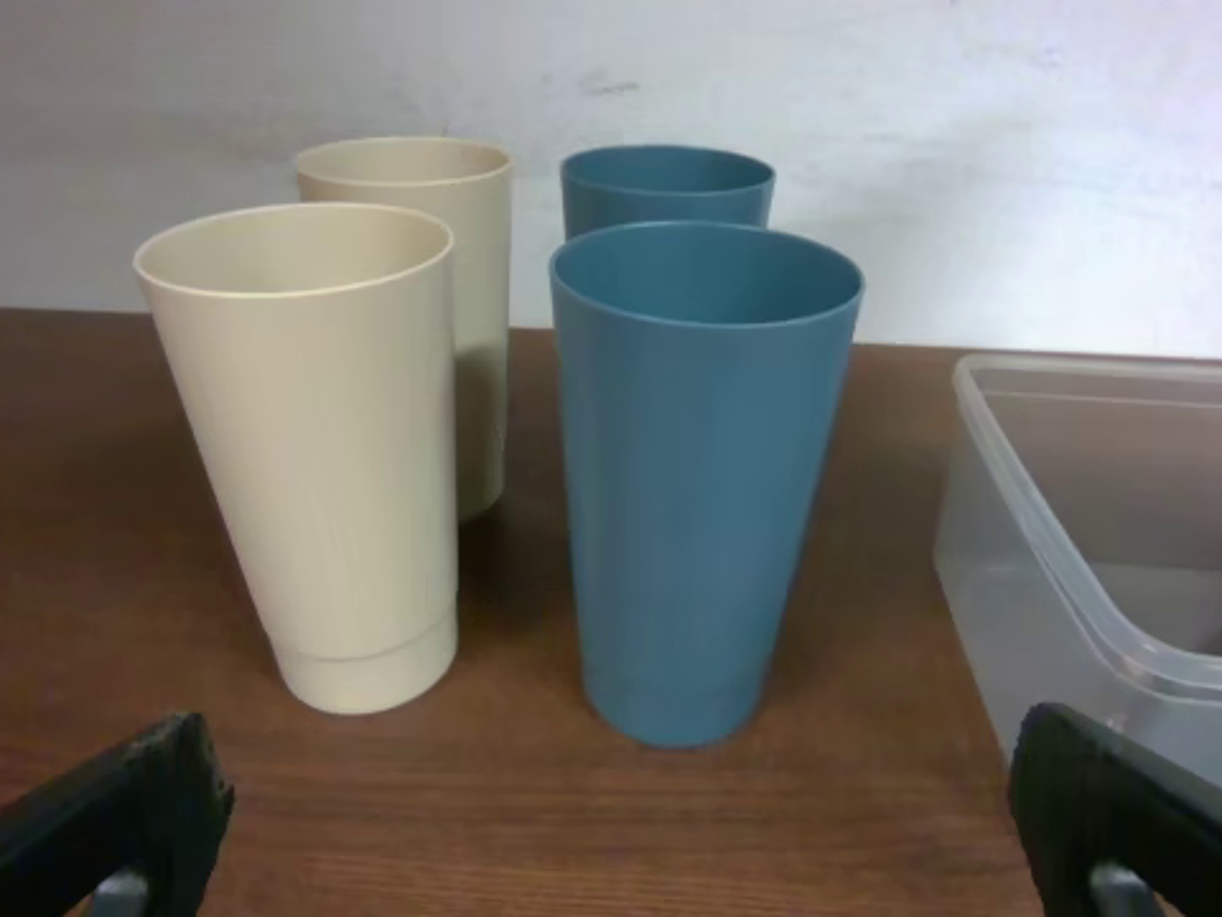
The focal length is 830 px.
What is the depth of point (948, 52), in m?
0.52
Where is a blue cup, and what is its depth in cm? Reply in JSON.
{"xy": [683, 449], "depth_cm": 22.2}
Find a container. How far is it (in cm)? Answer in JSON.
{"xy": [1108, 457], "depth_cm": 36.6}
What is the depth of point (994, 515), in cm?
29.7
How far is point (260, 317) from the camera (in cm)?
21.0
